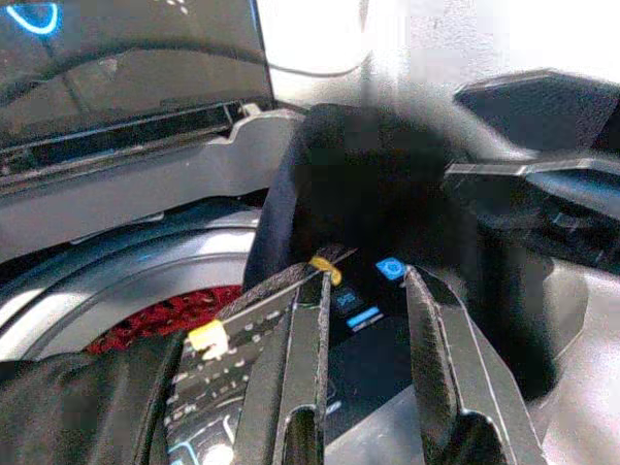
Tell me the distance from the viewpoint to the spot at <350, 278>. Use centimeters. It's about 24.3 centimeters away.
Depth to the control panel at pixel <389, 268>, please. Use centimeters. Roughly 24.6 centimeters from the viewpoint.
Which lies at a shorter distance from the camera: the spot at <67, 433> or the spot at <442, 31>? The closer one is the spot at <67, 433>.
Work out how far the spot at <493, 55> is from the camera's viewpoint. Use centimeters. That's 62.7 centimeters.
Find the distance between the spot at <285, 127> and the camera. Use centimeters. It's 47.6 centimeters away.
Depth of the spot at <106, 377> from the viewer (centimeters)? 18.4 centimeters from the camera.
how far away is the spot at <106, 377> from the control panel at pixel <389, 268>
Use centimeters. Roughly 15.6 centimeters in a straight line.
